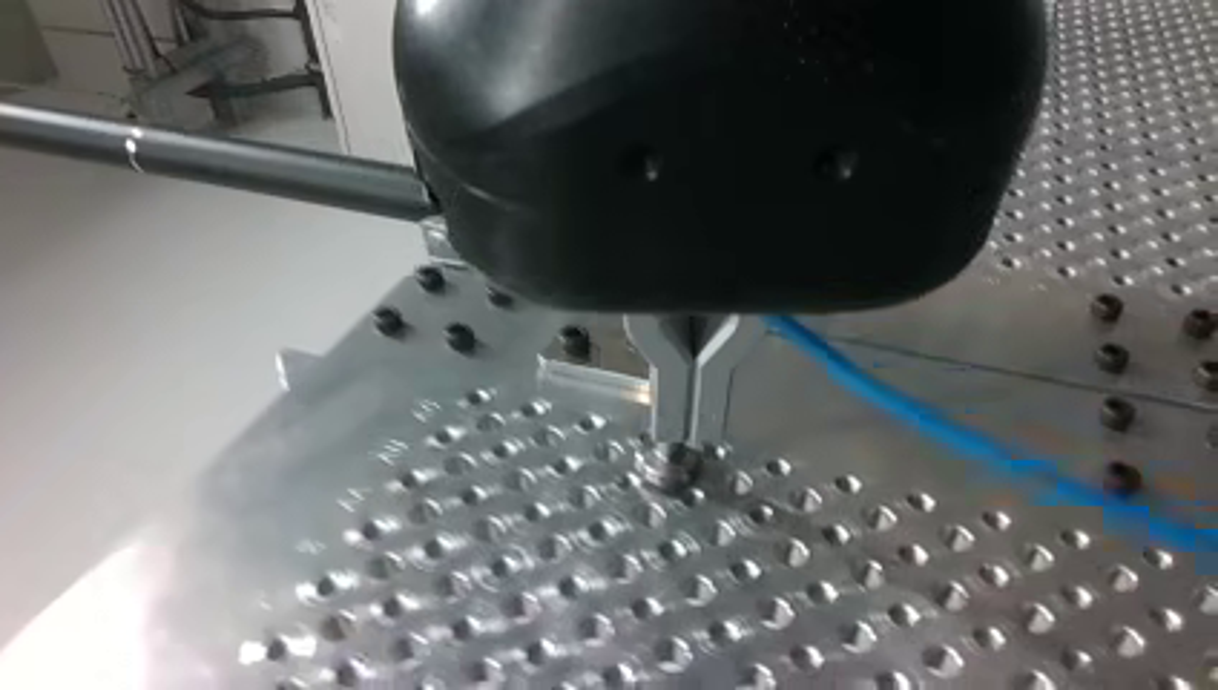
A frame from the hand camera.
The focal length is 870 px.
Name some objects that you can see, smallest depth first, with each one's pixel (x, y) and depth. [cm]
black bolt: [1121, 478], 24.3 cm
black bolt: [1116, 412], 26.5 cm
black bolt: [1110, 357], 28.6 cm
silver metal bracket: [610, 363], 29.4 cm
black bolt: [575, 343], 29.4 cm
black bolt: [461, 337], 30.5 cm
black bolt: [1107, 309], 30.9 cm
black bolt: [389, 320], 31.5 cm
black bolt: [432, 280], 33.6 cm

